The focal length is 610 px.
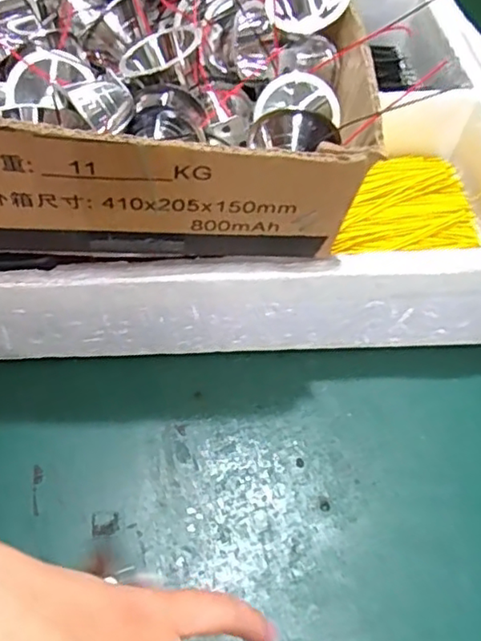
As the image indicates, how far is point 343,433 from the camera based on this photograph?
36.4 centimetres

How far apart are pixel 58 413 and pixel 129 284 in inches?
3.88

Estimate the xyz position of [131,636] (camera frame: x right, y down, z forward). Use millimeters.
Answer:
(-37, 107, 205)

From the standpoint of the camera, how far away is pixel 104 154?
0.25 metres

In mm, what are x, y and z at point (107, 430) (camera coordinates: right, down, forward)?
(-80, 65, 354)

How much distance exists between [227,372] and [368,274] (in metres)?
0.11

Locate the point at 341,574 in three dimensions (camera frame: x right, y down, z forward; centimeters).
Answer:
(4.9, 12.8, 31.9)

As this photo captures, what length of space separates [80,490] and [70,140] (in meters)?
0.19

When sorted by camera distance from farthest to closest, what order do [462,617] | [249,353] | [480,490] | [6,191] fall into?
[249,353] > [480,490] > [462,617] > [6,191]

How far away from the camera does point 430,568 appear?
1.063ft

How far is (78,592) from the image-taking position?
206 millimetres

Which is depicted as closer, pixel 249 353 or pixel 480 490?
pixel 480 490

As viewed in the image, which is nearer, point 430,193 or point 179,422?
point 179,422

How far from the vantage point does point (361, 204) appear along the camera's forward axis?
40.6 cm

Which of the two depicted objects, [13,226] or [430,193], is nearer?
[13,226]

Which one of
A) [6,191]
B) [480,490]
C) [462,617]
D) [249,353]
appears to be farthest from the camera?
[249,353]

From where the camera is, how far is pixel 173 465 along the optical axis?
34.4 centimetres

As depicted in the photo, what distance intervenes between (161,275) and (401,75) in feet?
1.02

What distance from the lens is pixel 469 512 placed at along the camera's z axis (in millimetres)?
343

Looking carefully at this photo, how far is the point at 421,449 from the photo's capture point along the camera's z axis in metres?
0.36

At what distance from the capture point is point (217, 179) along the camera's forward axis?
26.8 centimetres

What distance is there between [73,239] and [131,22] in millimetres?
122

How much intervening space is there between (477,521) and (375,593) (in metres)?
0.07
